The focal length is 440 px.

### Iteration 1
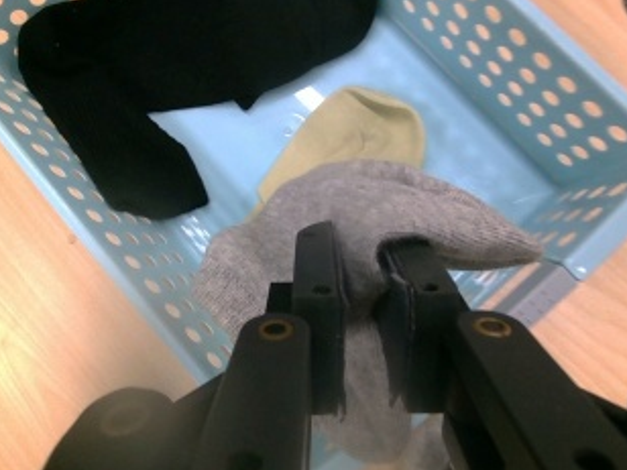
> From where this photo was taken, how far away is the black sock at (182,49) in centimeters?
27.3 centimetres
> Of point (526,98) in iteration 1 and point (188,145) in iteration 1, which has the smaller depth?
Point (526,98) in iteration 1

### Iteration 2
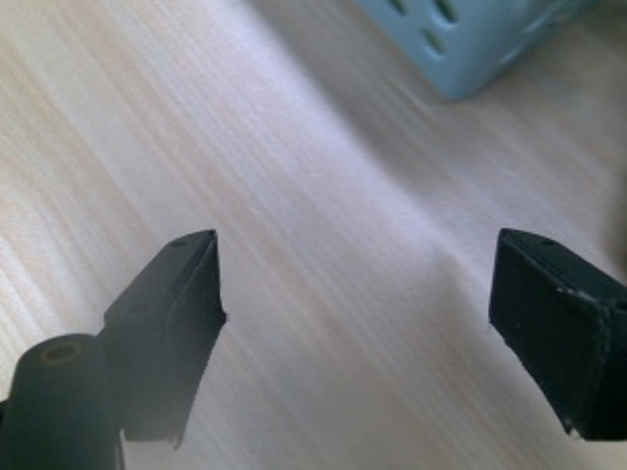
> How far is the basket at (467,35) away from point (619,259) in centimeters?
8.1 centimetres
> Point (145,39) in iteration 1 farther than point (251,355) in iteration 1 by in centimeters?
21.2 centimetres
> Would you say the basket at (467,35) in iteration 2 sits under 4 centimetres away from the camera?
No
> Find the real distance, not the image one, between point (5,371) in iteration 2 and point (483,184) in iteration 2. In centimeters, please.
16.5 centimetres
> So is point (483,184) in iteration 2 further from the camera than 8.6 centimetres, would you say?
Yes
